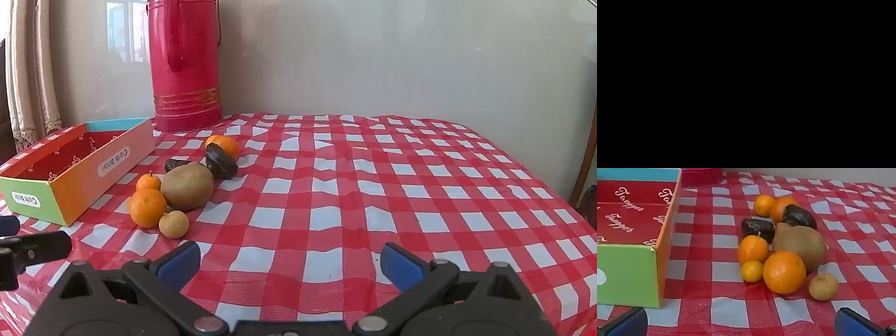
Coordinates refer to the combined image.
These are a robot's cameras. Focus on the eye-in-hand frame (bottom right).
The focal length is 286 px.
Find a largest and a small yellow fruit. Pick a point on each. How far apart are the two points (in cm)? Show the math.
Largest: at (784, 272), depth ≈ 24.2 cm
Small yellow fruit: at (823, 287), depth ≈ 24.3 cm
Difference across the image ≈ 3.8 cm
Depth difference = 24.3 − 24.2 = 0.1 cm
Total distance = √(difference across the image² + depth difference²) = √(3.8² + 0.1²) = 3.8 cm
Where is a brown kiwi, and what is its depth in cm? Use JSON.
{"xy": [800, 245], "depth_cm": 27.3}
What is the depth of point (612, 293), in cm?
20.7
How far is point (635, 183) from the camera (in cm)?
39.7
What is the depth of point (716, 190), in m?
0.50
